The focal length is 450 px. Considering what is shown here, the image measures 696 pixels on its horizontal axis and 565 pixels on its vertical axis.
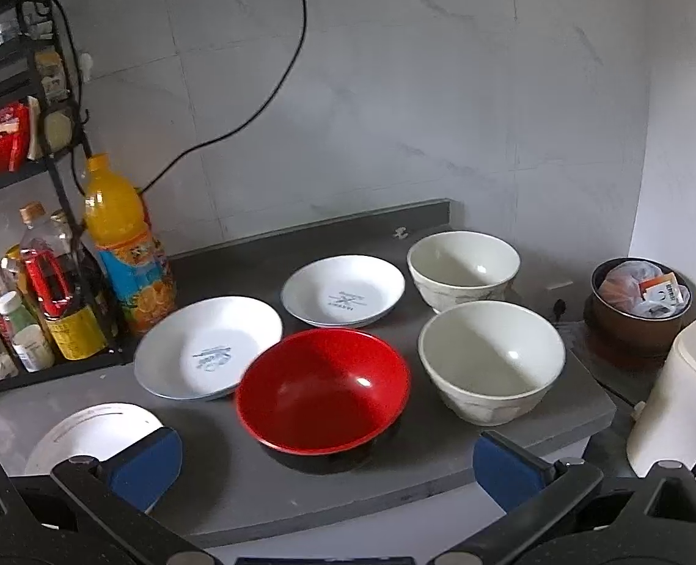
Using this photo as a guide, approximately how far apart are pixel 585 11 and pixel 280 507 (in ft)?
3.365

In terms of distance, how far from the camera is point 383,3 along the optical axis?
659 millimetres

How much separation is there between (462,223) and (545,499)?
2.912 feet

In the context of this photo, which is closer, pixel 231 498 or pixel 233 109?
pixel 231 498

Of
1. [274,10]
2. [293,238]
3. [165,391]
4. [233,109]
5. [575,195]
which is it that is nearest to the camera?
[165,391]

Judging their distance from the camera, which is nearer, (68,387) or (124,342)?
(68,387)

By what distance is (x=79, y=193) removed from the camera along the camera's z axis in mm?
680

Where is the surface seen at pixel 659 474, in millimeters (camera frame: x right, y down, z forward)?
(66, 38, 71)

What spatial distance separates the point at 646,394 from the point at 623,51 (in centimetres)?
74.7

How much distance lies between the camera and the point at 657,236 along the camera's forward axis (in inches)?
37.90

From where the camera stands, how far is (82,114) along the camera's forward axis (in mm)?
620

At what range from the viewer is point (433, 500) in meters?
0.452

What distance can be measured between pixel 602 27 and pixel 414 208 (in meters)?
0.602

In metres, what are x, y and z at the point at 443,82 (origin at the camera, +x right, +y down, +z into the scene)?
(0.174, -0.365, 0.755)

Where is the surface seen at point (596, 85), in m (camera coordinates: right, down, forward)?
(0.543, -0.442, 0.820)

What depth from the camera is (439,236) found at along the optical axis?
685 mm

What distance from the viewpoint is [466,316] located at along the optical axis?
0.531m

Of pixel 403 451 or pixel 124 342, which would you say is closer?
pixel 403 451

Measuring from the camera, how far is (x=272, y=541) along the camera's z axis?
16.47 inches

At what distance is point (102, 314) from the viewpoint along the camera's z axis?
0.580 meters

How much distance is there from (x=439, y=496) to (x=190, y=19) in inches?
29.70

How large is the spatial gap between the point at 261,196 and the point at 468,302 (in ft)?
1.366

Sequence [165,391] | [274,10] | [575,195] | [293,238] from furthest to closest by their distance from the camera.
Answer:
[575,195], [293,238], [274,10], [165,391]
